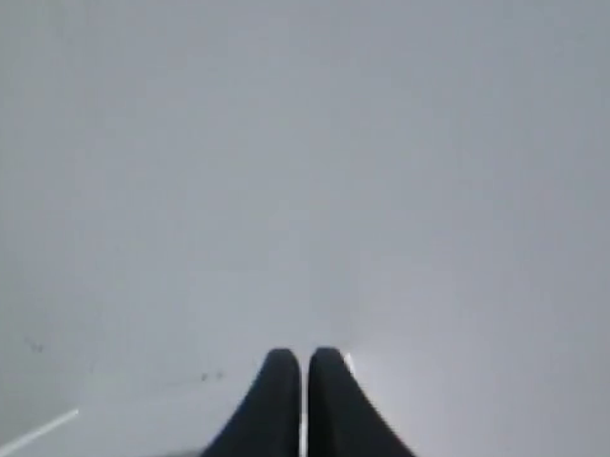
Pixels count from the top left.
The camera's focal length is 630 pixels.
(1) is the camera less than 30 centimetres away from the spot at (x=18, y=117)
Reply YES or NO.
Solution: NO
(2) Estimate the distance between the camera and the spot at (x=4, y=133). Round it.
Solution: 58 centimetres
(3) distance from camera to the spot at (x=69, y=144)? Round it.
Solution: 58 centimetres
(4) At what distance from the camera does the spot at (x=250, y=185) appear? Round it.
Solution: 57 centimetres
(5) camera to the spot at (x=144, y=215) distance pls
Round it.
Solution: 58 centimetres
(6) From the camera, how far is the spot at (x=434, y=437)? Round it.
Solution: 59 centimetres
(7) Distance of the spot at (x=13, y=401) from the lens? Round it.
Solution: 61 centimetres
